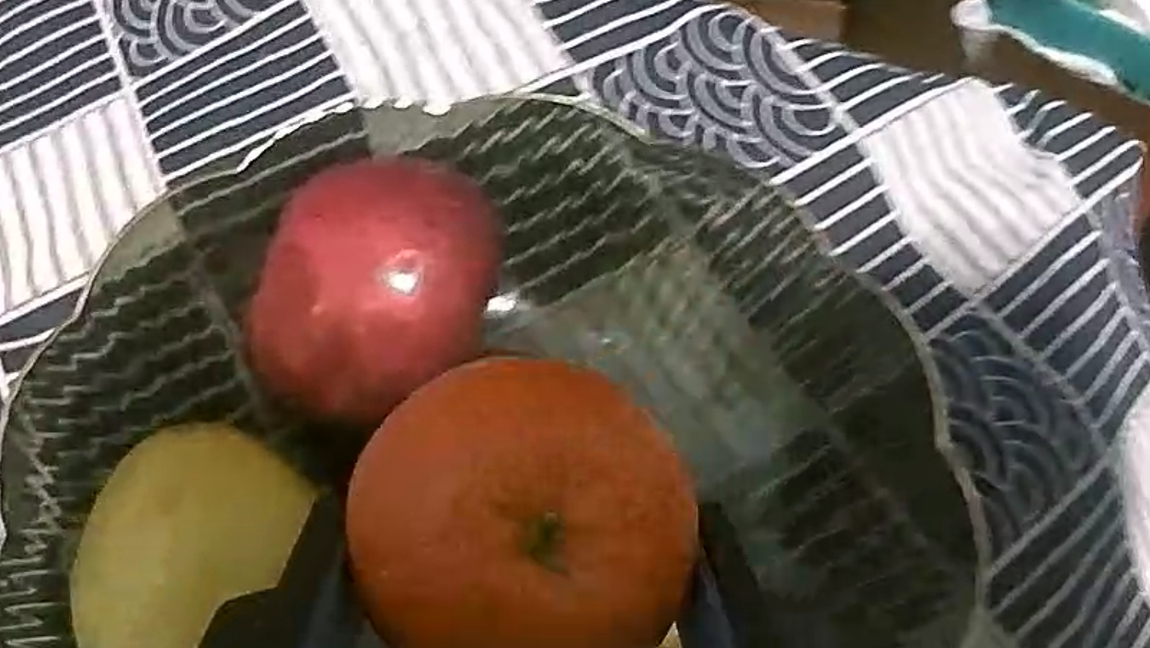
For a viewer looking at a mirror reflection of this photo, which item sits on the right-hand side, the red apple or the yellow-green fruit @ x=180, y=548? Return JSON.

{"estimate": "the yellow-green fruit"}

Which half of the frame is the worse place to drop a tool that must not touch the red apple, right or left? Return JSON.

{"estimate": "left"}

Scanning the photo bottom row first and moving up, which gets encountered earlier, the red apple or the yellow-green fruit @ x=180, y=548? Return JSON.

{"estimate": "the yellow-green fruit"}

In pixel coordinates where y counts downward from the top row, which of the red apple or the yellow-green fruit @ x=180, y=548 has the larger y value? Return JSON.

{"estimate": "the yellow-green fruit"}

